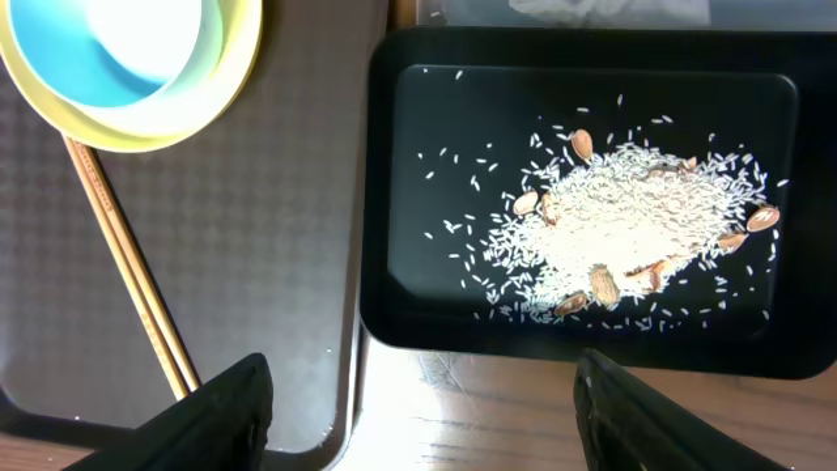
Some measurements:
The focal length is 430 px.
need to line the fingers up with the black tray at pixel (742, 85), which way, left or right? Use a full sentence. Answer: The lateral correction needed for the black tray at pixel (742, 85) is to the right.
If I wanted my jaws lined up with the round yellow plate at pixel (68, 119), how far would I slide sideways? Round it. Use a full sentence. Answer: The left-right offset of the round yellow plate at pixel (68, 119) with respect to the end effector is 24cm to the left.
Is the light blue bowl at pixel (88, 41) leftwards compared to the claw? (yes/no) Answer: Yes.
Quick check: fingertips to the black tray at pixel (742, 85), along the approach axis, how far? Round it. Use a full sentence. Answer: Along where the gripper points, the separation between its tips and the black tray at pixel (742, 85) is 20cm.
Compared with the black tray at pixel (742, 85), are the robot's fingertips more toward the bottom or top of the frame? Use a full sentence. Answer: The robot's fingertips are closer to the bottom edge than the black tray at pixel (742, 85).
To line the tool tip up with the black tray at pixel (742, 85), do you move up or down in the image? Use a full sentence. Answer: In the camera picture, the vertical way to aim at the black tray at pixel (742, 85) is up.
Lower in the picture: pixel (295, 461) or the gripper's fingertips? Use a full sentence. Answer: Pixel (295, 461) is lower in the picture.
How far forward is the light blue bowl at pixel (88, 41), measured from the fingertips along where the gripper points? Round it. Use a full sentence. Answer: Along where the gripper points, the separation between its tips and the light blue bowl at pixel (88, 41) is 24cm.
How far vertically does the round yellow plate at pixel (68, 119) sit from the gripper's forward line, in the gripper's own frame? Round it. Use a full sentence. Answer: On the wrist cam picture, the round yellow plate at pixel (68, 119) is away from where the fingers aim, vertically, by 2cm up.
